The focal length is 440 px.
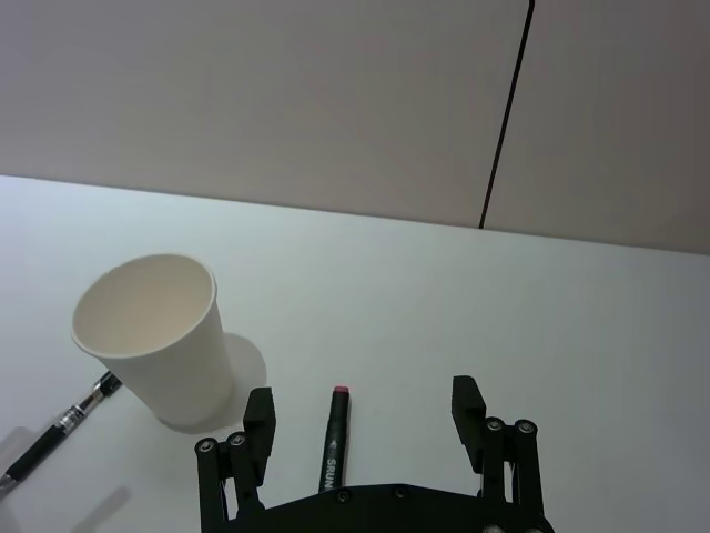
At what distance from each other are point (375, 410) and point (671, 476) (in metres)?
0.217

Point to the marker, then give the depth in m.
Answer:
(334, 441), 0.312 m

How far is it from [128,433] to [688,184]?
0.527m

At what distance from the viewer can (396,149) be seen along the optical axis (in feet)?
1.450

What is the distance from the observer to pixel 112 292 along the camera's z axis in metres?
0.295

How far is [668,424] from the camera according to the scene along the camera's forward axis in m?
0.337

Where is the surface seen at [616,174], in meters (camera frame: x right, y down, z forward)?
(0.249, -0.087, 0.408)

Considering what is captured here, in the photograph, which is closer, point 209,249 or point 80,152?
point 209,249

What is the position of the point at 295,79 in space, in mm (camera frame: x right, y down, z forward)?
(-53, -178, 412)

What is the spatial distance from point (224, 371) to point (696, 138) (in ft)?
1.414

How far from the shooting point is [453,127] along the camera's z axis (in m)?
0.412

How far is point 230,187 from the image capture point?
522mm

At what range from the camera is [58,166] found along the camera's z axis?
1.811 feet

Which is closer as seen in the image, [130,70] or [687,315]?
[687,315]

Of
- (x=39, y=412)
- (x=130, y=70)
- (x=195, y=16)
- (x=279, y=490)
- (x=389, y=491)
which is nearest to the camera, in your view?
(x=389, y=491)

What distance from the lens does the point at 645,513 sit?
295mm

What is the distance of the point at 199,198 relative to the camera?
1.781ft

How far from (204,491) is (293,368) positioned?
0.241 metres
